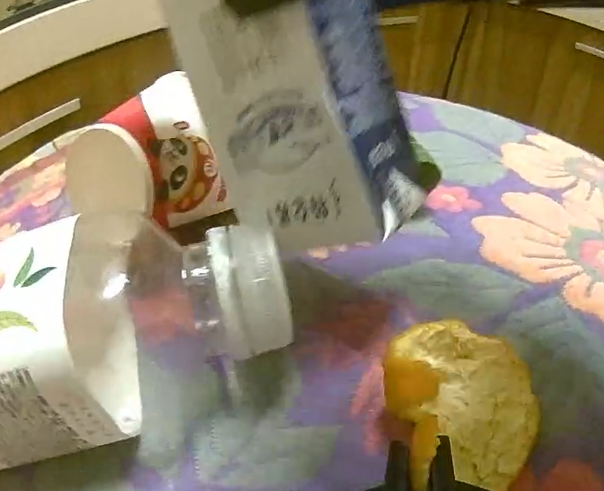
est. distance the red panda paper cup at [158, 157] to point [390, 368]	116 mm.
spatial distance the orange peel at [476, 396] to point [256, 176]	92 mm.
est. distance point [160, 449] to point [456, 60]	795 mm.
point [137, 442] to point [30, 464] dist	47 mm.
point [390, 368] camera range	128 mm.
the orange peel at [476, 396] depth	114 mm.
